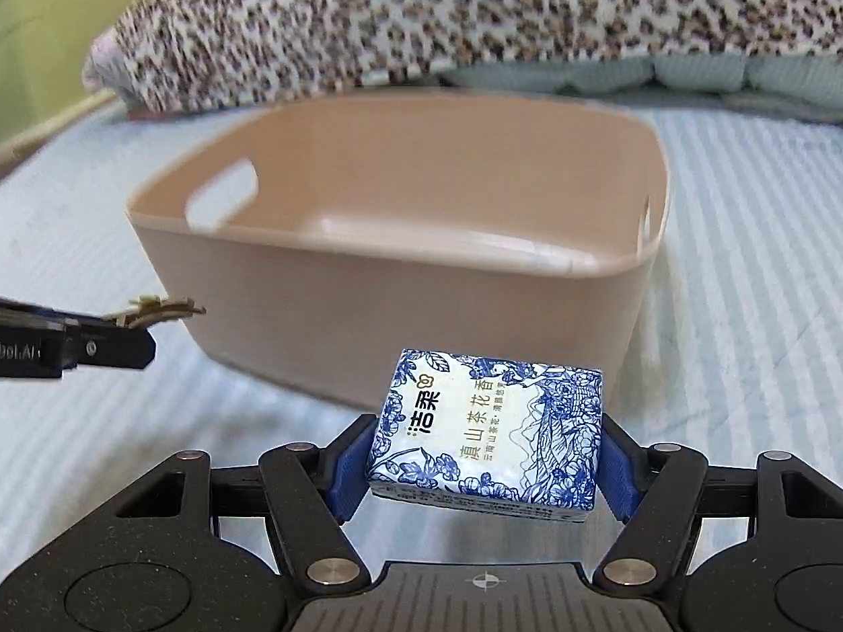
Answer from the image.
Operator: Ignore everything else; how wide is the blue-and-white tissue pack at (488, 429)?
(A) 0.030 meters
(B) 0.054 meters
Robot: (B)
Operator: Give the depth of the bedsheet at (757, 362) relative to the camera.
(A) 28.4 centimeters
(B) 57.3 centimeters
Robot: (A)
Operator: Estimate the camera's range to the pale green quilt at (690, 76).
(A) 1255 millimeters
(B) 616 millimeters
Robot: (B)
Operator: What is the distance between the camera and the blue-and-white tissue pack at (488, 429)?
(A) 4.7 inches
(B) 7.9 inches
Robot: (A)
